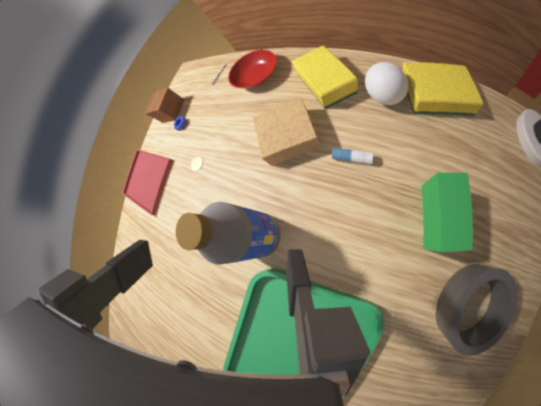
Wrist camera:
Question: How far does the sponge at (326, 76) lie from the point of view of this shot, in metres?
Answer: 0.234

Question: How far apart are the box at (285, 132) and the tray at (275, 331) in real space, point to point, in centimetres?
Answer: 25.6

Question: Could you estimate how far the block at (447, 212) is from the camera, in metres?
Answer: 0.143

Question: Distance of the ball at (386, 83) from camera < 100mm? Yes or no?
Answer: No.

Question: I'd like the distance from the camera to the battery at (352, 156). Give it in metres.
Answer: 0.228

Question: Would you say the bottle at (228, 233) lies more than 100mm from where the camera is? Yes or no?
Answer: Yes.

